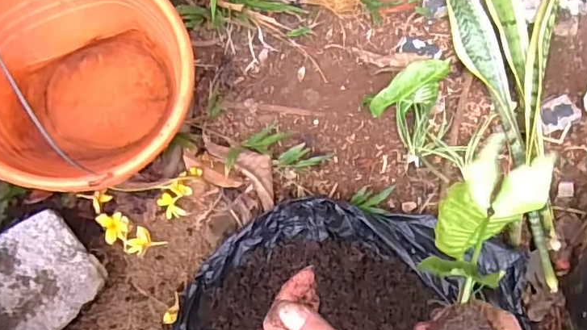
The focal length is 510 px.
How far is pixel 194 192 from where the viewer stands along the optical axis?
0.689 metres

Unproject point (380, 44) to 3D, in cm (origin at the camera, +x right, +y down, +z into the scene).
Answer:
(13.2, -17.8, 75.0)

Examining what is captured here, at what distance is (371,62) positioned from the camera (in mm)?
724

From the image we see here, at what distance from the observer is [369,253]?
2.034 ft

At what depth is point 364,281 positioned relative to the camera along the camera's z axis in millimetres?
614

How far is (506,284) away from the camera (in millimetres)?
557

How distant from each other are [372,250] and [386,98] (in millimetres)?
204

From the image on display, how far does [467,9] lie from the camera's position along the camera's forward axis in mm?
685

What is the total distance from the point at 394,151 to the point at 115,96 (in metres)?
0.372

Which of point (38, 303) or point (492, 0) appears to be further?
point (492, 0)

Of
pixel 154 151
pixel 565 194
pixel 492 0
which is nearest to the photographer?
pixel 154 151

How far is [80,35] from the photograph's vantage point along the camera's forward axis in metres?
0.689

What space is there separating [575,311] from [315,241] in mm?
326

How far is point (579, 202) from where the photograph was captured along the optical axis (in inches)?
25.25

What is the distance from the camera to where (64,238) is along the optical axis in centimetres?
60.6

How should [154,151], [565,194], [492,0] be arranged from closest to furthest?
[154,151]
[565,194]
[492,0]

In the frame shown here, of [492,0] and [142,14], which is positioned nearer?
[142,14]

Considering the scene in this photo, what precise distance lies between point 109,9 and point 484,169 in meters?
0.507

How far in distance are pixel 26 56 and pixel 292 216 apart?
0.376 meters

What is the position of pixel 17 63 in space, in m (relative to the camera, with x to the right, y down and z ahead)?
(-0.325, -0.122, 0.668)

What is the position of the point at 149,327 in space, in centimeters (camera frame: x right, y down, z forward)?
(-16.8, 19.4, 63.8)

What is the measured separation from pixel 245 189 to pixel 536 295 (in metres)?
0.396
